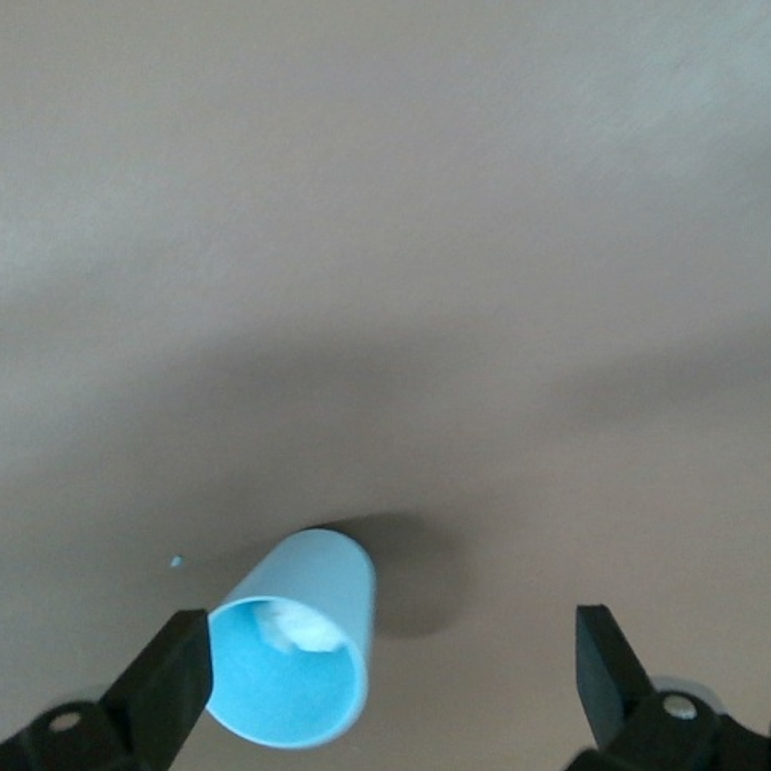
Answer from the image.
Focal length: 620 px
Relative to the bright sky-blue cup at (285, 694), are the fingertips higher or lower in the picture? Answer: higher
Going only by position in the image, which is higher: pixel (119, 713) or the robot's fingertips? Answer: the robot's fingertips
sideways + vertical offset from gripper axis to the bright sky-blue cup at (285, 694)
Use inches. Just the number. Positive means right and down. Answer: -2.3, 3.7
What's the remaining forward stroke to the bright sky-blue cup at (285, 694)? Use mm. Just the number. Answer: 111
